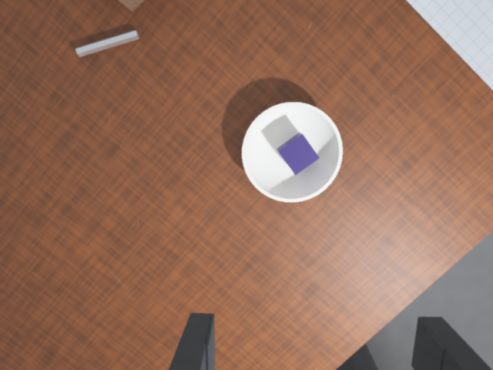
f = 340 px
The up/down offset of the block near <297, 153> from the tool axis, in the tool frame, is 21 millimetres up.
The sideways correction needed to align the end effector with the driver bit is 170 millimetres to the left.
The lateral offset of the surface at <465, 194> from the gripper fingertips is 215 millimetres to the right.
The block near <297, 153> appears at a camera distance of 343 millimetres.
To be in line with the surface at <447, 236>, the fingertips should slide 201 millimetres to the right.
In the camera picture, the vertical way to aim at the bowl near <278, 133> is up.
